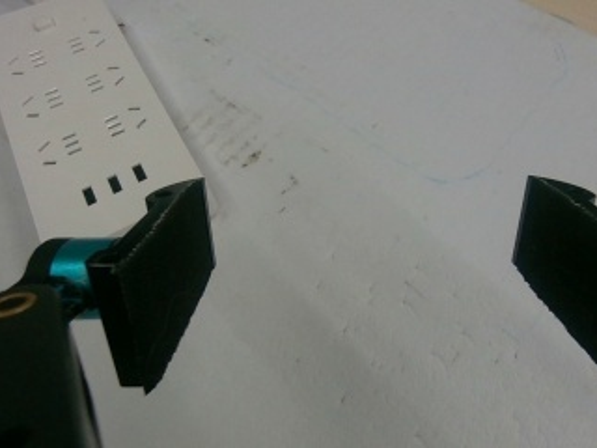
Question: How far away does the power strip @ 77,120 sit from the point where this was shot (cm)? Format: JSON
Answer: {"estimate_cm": 25.1}

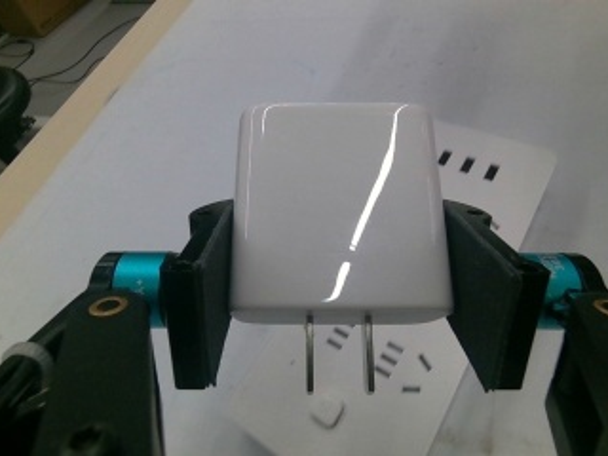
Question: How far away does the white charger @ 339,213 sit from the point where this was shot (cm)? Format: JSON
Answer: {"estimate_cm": 9.7}

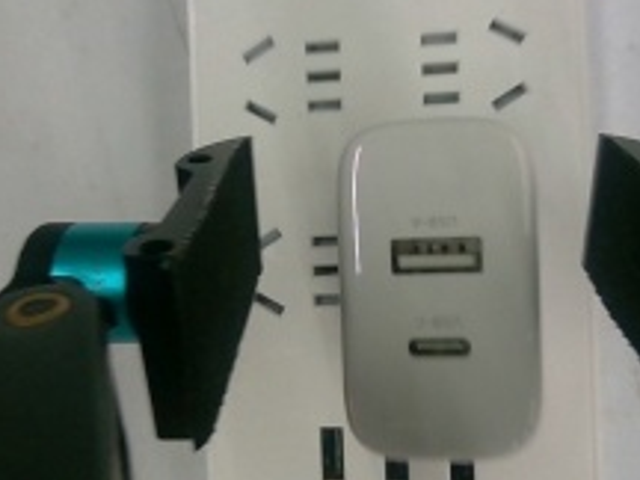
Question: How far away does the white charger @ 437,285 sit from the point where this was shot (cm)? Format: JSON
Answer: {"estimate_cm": 12.5}

